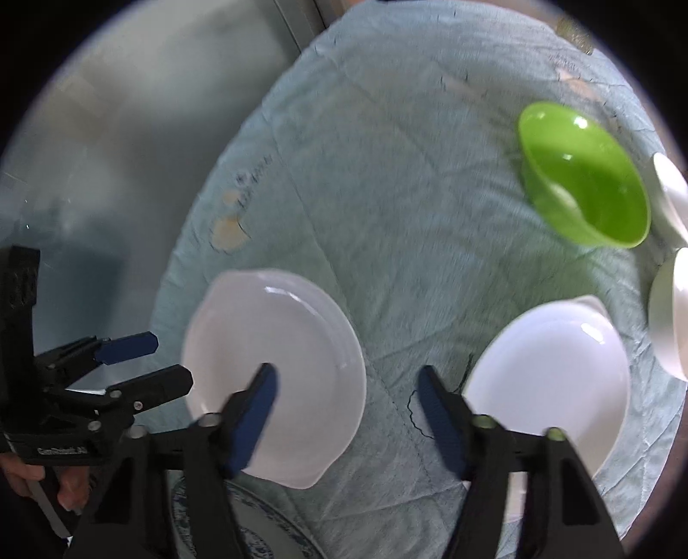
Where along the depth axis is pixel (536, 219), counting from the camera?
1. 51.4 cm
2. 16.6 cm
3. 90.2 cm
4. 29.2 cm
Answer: 2
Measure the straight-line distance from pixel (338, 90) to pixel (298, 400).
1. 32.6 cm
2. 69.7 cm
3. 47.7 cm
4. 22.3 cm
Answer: 1
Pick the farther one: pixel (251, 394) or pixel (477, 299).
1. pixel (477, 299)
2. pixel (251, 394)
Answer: 1
